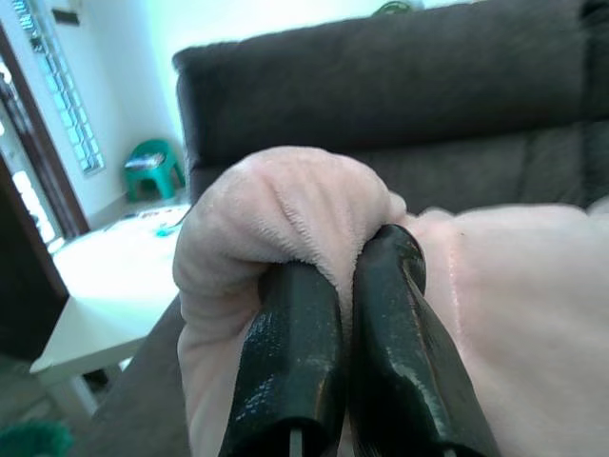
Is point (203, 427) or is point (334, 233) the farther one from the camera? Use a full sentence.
Of point (203, 427) and point (334, 233), the more distant from the viewpoint is point (203, 427).

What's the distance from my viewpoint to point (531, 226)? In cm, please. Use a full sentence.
From the lens, point (531, 226) is about 11.5 centimeters away.

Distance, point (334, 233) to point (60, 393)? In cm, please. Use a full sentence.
Between point (334, 233) and point (60, 393), the distance is 104.4 centimeters.

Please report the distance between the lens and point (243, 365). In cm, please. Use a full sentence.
From the lens, point (243, 365) is about 6.2 centimeters away.

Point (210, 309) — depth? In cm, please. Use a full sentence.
Point (210, 309) appears at a camera distance of 10.9 centimeters.

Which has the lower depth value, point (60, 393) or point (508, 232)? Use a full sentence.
Between point (60, 393) and point (508, 232), the lens is nearest to point (508, 232).

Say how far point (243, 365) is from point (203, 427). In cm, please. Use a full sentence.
The real-world distance between point (243, 365) and point (203, 427) is approximately 7.2 centimeters.

